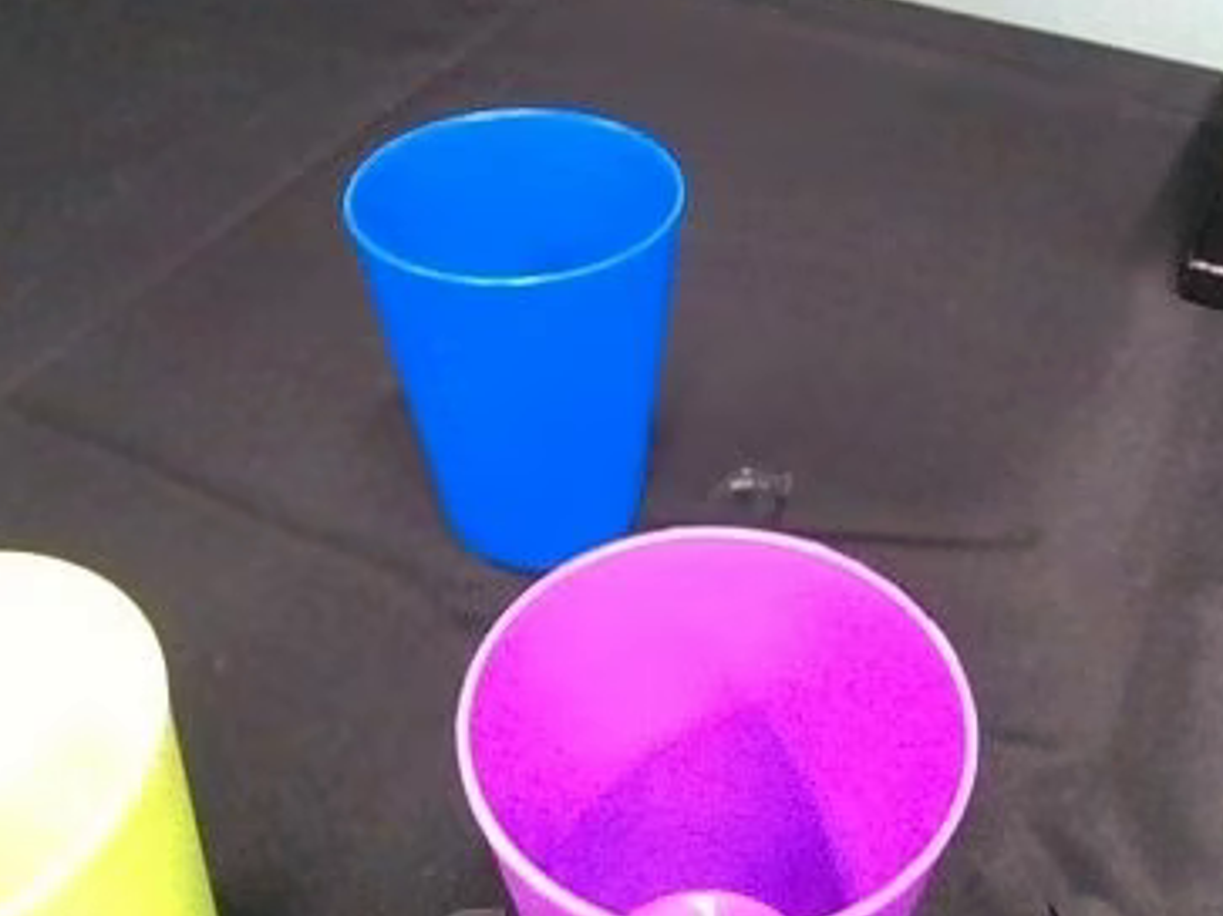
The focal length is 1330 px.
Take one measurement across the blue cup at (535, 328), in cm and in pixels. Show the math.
True size: about 5.8 cm
Edges: (395, 377), (673, 281)
Apparent size = sqrt((673 - 395)^2 + (377 - 281)^2) = 294 px
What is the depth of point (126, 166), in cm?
41.5
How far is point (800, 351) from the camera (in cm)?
35.1
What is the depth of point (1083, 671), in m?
0.28
